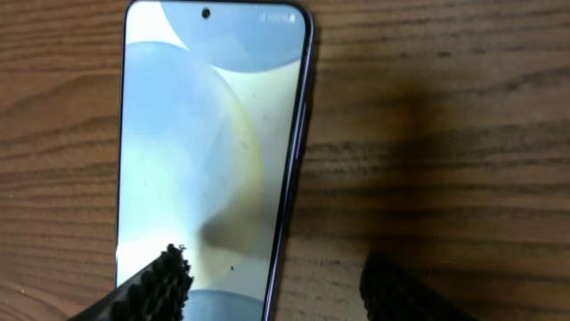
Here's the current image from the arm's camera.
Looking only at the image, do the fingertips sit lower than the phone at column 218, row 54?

Yes.

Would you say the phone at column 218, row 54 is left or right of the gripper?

That's left.

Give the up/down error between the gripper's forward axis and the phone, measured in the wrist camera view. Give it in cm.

Looks like 6.3 cm up.

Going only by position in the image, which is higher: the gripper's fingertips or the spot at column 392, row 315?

In the image, the gripper's fingertips appear higher than the spot at column 392, row 315.

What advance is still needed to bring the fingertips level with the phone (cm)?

Around 3.1 cm to go.

